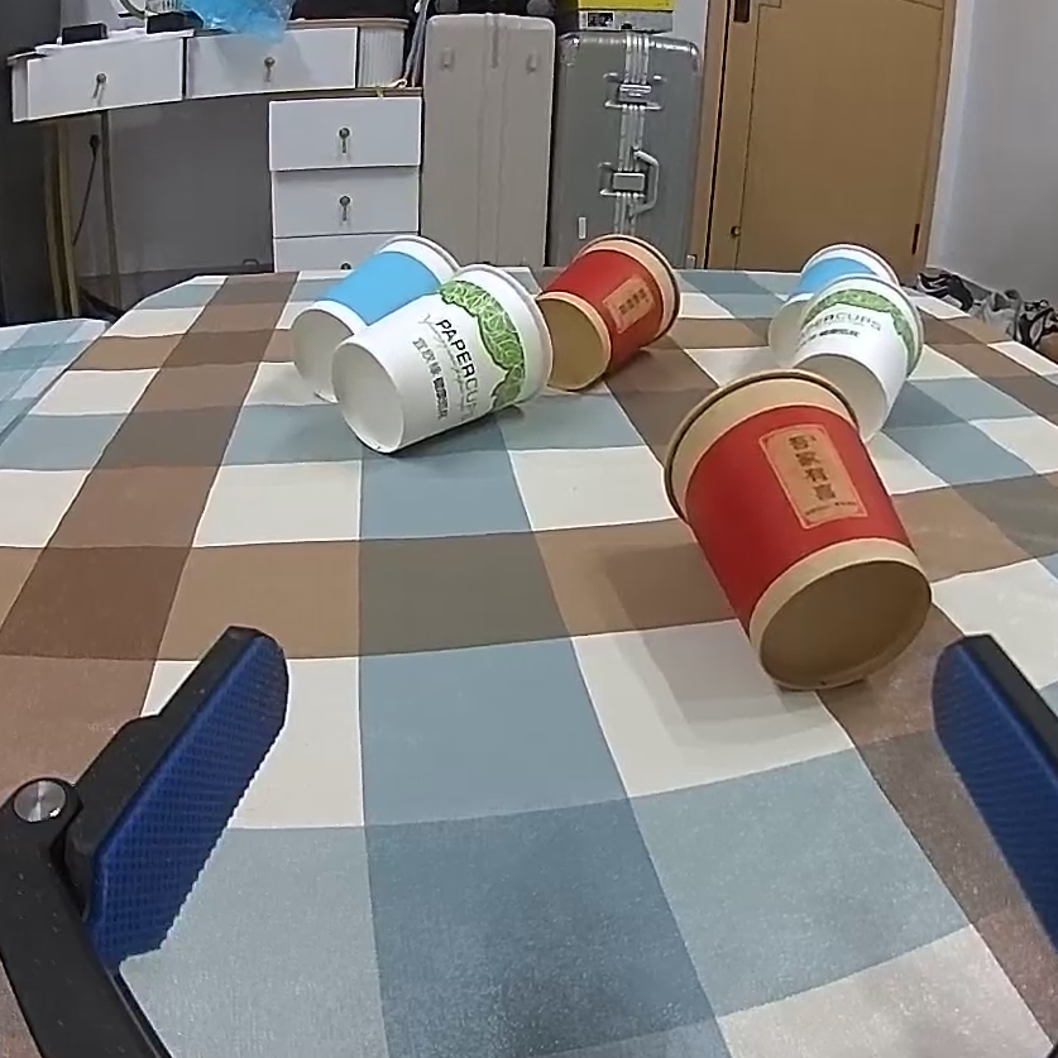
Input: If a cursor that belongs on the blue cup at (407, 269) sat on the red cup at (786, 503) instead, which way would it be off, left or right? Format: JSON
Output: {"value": "right"}
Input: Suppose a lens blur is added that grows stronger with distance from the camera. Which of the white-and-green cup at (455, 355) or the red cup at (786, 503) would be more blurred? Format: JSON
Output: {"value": "the white-and-green cup"}
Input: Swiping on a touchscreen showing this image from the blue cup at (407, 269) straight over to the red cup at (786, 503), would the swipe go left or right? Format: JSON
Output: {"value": "right"}
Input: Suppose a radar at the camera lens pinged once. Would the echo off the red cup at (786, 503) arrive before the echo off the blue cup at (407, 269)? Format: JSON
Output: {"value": "yes"}
